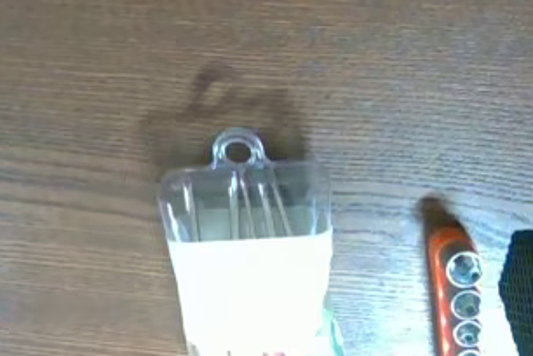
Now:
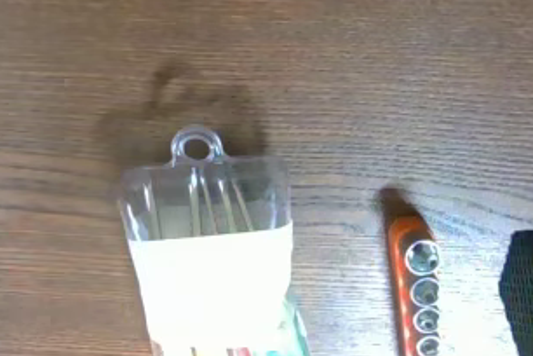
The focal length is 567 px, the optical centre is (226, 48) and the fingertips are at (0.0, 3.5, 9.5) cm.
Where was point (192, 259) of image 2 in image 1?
[232, 261]
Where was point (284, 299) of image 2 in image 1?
[322, 306]
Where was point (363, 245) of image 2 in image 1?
[402, 254]
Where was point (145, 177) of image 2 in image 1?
[185, 179]
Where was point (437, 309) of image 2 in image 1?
[478, 323]
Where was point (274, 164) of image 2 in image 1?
[315, 170]
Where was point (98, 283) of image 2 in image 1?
[134, 282]
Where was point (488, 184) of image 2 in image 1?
out of view
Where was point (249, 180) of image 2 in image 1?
[290, 185]
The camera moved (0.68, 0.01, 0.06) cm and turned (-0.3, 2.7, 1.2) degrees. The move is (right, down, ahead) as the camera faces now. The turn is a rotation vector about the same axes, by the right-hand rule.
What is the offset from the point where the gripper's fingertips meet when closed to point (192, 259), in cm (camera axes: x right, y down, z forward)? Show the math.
In image 1: (232, 261)
Lens distortion: small
With the camera's turn undone = (232, 261) rotated by (0.3, -2.7, -1.2) degrees = (210, 258)
Parallax in x = 210 − 192 = 18 px
Pixels from centre = 210 − 226 = -16 px
Depth = (focal length × move right − pixels from centre × move ahead) ÷ parallax = (567 × 0.68 − (-16) × 0.06) ÷ 18 = (385.56 − (-0.96)) ÷ 18 = 386.52 ÷ 18 = 21.5 cm
Right of the camera = (x − centre x) × depth ÷ focal length = (192 − 226) × 21.5 ÷ 567 = -1.3 cm
Down from the camera = (y − centre y) × depth ÷ focal length = (259 − 48) × 21.5 ÷ 567 = 8.0 cm
From the fingertips = (right, down, depth) − fingertips = (-1.3, 8.0, 21.5) − (0.0, 3.5, 9.5) = (-1.3, 4.5, 12.0) cm
If I closed now, would that point be between the fingertips? no
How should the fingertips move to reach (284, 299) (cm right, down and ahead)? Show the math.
In image 1: (322, 306)
Lens distortion: small
With the camera's turn undone = (322, 306) rotated by (0.3, -2.7, -1.2) degrees = (300, 299)
Parallax in x = 300 − 284 = 16 px
Pixels from centre = 300 − 226 = 74 px
Depth = (focal length × move right − pixels from centre × move ahead) ÷ parallax = (567 × 0.68 − 74 × 0.06) ÷ 16 = (385.56 − 4.44) ÷ 16 = 381.12 ÷ 16 = 23.8 cm
Right of the camera = (x − centre x) × depth ÷ focal length = (284 − 226) × 23.8 ÷ 567 = 2.4 cm
Down from the camera = (y − centre y) × depth ÷ focal length = (299 − 48) × 23.8 ÷ 567 = 10.5 cm
From the fingertips = (right, down, depth) − fingertips = (2.4, 10.5, 23.8) − (0.0, 3.5, 9.5) = (2.4, 7.0, 14.3) cm
If I closed now, would that point be between the fingertips? no
